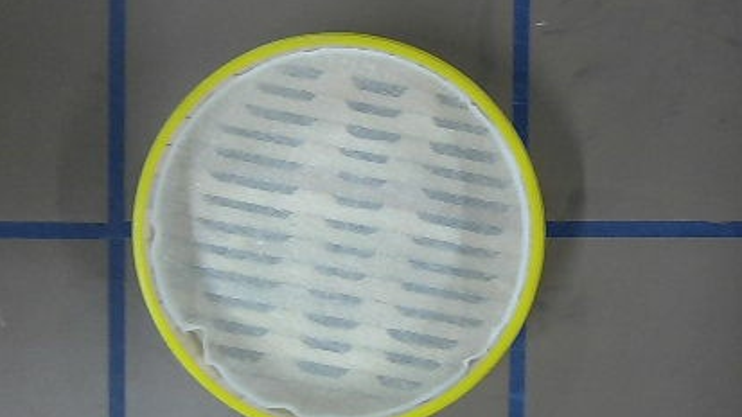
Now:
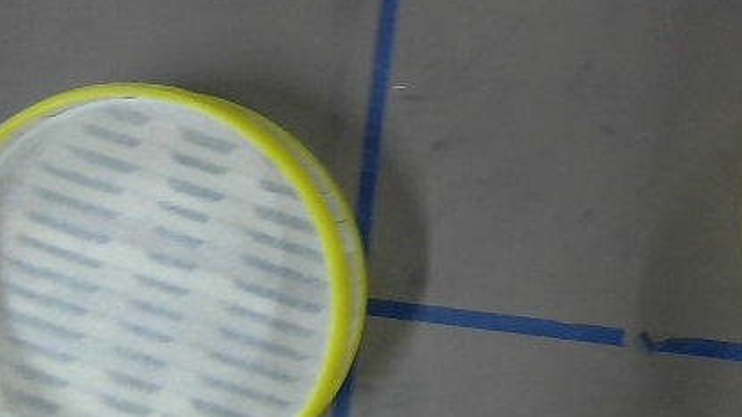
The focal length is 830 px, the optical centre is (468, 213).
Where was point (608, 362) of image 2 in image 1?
out of view
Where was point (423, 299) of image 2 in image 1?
[583, 216]
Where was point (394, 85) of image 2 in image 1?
[535, 22]
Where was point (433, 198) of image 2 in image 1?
[582, 122]
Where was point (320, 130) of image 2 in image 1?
[472, 70]
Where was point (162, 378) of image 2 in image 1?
[359, 314]
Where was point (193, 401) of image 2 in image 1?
[391, 332]
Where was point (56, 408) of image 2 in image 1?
[259, 356]
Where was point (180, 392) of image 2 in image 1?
[378, 325]
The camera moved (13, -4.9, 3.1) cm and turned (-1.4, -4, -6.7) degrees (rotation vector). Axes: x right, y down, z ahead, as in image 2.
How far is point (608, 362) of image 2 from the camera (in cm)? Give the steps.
Same point in image 1: out of view, so can't triangulate
Estimated depth ≈ 46.9 cm
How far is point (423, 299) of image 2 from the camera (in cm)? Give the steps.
Same point in image 1: (583, 216)
Lens distortion: small
Corrected for the turn = (583, 216) rotated by (1.4, 4, 6.7) degrees = (643, 213)
Parallax in x = 643 - 423 = 220 px
Pixels from centre = 643 - 468 = 175 px
Depth = (focal length · move right - pixels from centre · move ahead) / parallax = (830 · 13 - 175 · 3.1) / 220 = (10790 - 542.5) / 220 = 10247.5 / 220 = 46.6 cm
